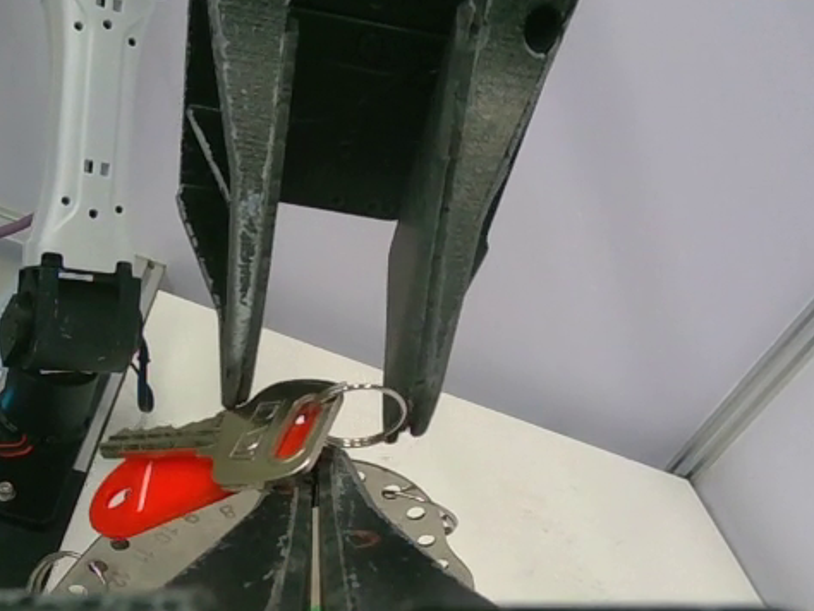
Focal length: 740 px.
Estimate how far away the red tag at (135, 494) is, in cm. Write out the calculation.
Actual size ≈ 2.5 cm
Opposite edges: (90, 513), (212, 463)
Size in pixels = √((212 − 90)² + (513 − 463)²) = 132 px
Distance = focal length × actual size / size in pixels = 740 × 2.5 / 132 = 14.0 cm
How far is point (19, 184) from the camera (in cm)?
78.3
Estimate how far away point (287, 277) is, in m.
0.848
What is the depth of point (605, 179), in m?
0.779
